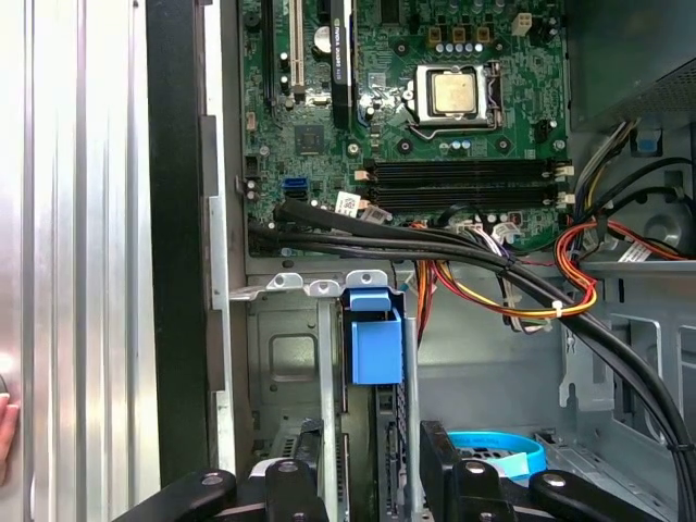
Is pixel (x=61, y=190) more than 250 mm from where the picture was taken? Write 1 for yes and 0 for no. 1
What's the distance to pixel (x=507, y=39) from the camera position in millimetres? About 325 mm
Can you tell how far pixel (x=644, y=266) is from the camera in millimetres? About 245 mm
